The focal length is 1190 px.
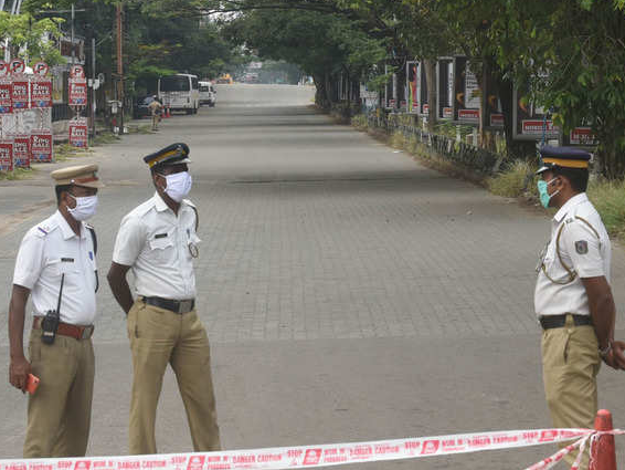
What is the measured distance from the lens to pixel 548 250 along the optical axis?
5.41 metres

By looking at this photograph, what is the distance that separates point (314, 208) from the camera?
67.4ft

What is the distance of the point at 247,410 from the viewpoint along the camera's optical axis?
7669 millimetres

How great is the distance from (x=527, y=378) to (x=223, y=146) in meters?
33.8

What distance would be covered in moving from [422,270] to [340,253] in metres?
1.72

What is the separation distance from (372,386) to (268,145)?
1353 inches

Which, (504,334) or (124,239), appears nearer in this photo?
(124,239)

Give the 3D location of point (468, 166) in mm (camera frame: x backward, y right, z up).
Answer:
(-27249, 3599, 1577)

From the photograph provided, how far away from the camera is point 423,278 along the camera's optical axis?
12856 mm

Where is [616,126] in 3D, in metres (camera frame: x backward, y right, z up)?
(-18.43, 4.75, 1.69)

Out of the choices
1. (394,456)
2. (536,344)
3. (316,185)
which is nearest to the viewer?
(394,456)

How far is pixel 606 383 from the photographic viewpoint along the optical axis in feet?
27.3

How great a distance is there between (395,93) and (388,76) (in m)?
2.35

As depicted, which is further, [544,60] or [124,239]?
[544,60]

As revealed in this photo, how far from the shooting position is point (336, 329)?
33.8 feet

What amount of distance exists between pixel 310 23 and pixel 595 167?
34.9 m

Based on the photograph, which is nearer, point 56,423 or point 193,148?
point 56,423

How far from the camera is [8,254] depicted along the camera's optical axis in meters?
15.0

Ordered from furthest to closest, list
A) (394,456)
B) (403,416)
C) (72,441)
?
(403,416)
(72,441)
(394,456)

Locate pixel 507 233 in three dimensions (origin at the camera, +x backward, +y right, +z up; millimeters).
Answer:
(-16589, 2736, 16)

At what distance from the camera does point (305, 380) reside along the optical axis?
8.47 m

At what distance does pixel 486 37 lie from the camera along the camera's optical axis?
21483 mm

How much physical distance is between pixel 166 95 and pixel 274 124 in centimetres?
1711
